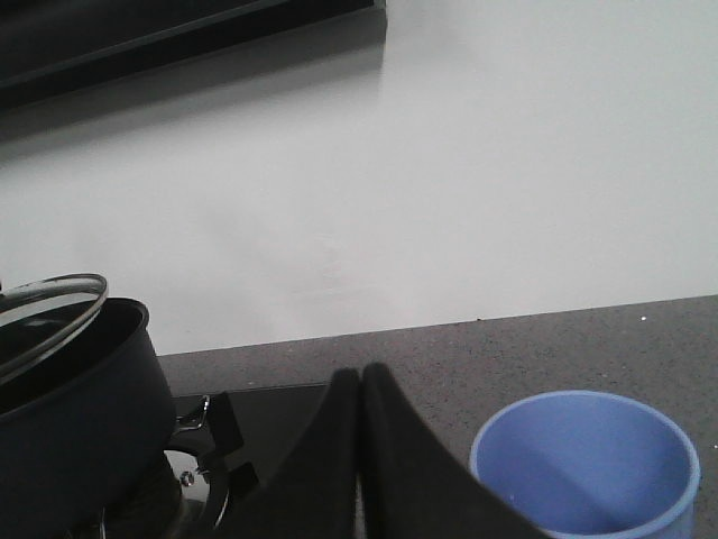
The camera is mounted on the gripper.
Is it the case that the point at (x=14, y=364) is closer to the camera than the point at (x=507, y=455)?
No.
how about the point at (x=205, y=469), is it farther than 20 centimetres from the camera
Yes.
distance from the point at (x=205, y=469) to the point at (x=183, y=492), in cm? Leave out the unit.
2.2
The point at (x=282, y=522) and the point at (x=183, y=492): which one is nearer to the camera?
point at (x=282, y=522)
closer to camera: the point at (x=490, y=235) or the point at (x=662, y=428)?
point at (x=662, y=428)
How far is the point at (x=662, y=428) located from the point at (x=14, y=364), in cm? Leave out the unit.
30.9
